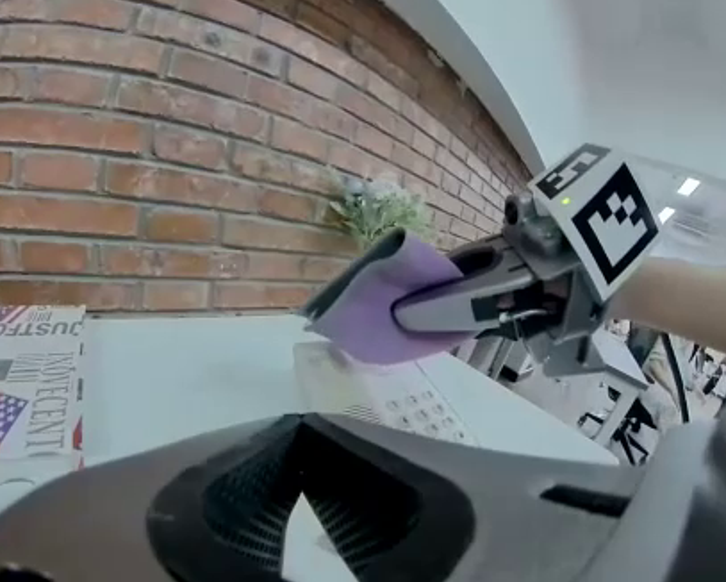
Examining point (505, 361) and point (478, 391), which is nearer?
point (478, 391)

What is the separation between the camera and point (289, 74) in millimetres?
371

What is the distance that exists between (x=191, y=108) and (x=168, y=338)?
345mm

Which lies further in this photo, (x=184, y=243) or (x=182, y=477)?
(x=184, y=243)

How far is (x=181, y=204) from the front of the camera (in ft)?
1.07

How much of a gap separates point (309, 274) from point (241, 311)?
0.16 metres

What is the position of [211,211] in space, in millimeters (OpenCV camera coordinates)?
(-232, -126, 364)

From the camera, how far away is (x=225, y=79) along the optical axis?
30.5 centimetres

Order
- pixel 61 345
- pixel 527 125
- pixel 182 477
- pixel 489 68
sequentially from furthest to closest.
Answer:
pixel 527 125
pixel 489 68
pixel 61 345
pixel 182 477

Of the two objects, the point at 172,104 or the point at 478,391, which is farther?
the point at 478,391

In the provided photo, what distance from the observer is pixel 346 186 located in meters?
0.52

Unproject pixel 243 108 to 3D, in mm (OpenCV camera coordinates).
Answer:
(-173, -290, 341)

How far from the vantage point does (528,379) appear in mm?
2571

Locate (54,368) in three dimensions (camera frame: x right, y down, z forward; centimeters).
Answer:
(-27.7, 7.8, 14.2)

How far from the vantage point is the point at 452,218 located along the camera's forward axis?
890 millimetres

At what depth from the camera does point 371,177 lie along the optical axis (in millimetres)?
582

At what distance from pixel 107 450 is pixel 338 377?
0.23 meters

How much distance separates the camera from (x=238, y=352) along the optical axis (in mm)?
353

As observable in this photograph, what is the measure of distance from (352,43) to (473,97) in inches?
21.26

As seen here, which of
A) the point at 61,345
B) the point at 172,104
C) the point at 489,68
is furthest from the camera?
the point at 489,68

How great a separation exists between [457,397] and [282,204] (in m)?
0.43

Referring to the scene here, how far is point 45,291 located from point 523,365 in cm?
296.7

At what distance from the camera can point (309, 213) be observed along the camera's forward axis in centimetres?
49.7
